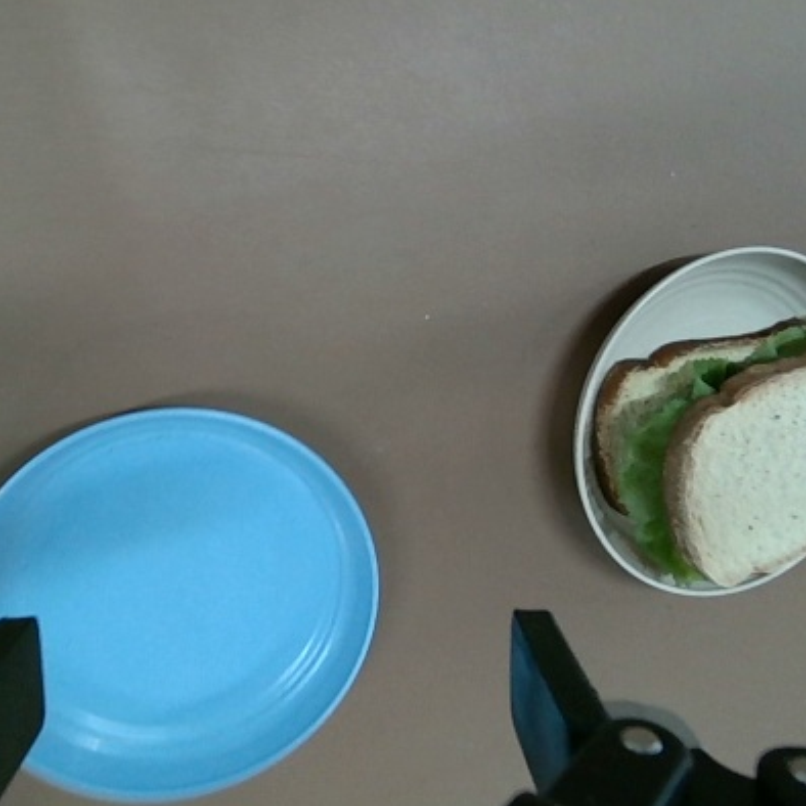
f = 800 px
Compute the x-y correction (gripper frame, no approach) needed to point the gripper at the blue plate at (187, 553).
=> left: 6.0 cm and down: 6.4 cm
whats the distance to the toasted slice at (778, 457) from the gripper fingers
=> ~33.7 cm
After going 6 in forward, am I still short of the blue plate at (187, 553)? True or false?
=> true
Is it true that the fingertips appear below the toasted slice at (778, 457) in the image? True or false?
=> true
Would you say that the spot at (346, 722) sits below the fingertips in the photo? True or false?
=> true
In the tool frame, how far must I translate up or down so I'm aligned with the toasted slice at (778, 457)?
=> down: 2.3 cm
